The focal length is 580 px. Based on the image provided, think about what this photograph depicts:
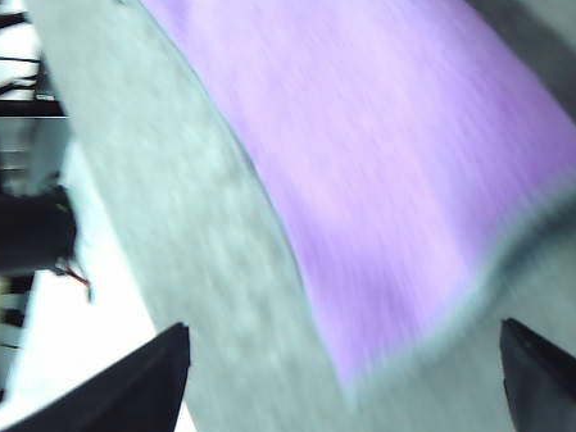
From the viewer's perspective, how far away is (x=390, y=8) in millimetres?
160

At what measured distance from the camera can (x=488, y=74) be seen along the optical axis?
0.134 meters

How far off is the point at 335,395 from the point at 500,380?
78 millimetres

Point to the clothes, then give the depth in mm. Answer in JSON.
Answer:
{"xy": [371, 153], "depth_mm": 180}

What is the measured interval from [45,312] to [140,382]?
505 mm

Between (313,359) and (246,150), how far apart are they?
0.088m

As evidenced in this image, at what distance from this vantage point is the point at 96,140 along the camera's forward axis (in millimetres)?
412

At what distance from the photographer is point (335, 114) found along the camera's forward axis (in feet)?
0.636

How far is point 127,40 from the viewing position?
0.353 meters

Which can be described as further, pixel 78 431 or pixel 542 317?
pixel 542 317

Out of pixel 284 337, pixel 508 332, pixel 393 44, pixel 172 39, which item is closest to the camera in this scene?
pixel 508 332

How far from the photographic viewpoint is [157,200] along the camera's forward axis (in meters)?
0.341

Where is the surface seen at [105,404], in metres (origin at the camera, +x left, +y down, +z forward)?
(0.027, 0.029, 0.092)

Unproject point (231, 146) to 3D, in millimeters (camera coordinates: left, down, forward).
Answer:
(26, -32, 268)

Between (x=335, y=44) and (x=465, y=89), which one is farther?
(x=335, y=44)

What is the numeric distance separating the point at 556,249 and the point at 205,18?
0.601 feet

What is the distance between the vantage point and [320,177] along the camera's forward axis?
0.203 m

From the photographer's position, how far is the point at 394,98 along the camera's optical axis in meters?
0.165
